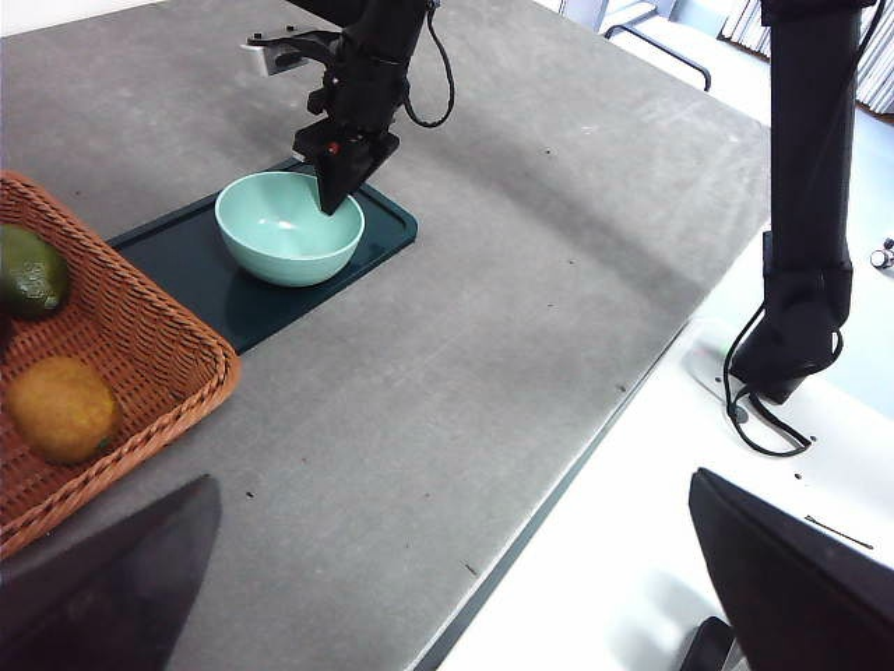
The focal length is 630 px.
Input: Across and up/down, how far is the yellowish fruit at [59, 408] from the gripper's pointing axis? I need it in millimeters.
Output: left 244 mm / down 107 mm
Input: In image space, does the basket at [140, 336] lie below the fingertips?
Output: no
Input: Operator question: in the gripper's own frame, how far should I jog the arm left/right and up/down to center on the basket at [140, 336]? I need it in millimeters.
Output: left 230 mm / down 90 mm
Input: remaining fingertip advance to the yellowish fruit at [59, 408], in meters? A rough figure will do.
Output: about 0.24 m
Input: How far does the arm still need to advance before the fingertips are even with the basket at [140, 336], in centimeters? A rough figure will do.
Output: about 33 cm
